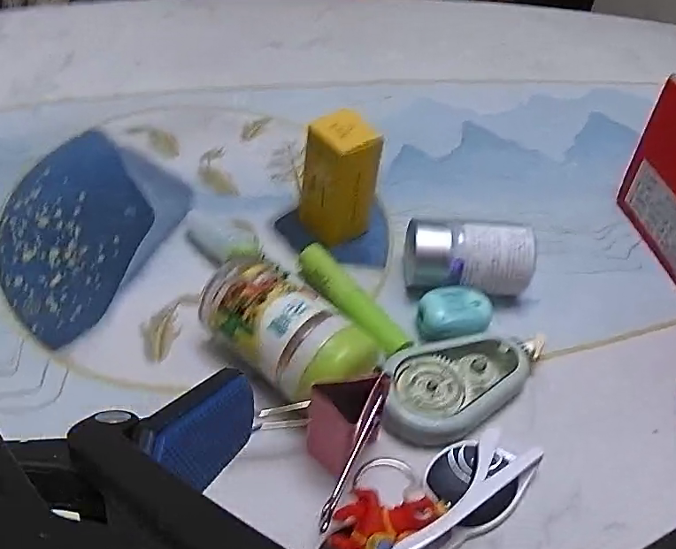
Input: what is distance of the spot at <426, 529> to the camera
Measure in millimetres. Answer in JSON.
Output: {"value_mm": 255}
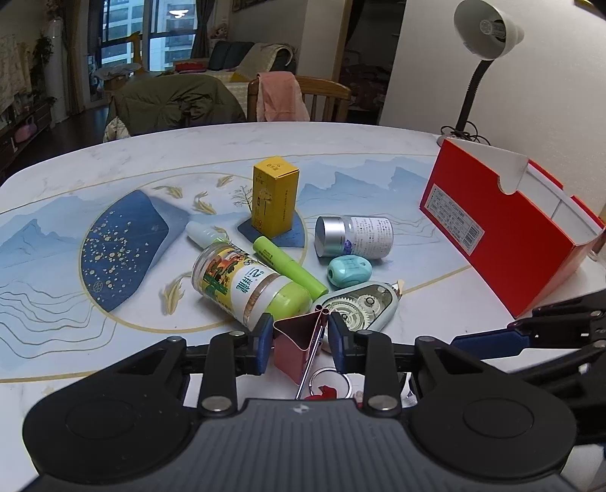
Input: what is distance of the spot at <504, 225> to the camera
Measure in millimetres. Answer in JSON.
Output: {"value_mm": 248}
